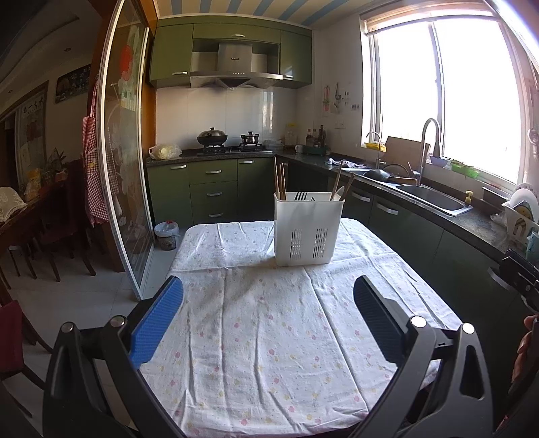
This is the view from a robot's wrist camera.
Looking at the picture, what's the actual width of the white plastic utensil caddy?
Around 0.140 m

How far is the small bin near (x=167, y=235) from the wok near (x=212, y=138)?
Around 1.037 m

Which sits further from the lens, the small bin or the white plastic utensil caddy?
The small bin

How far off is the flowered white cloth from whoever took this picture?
Around 0.291 m

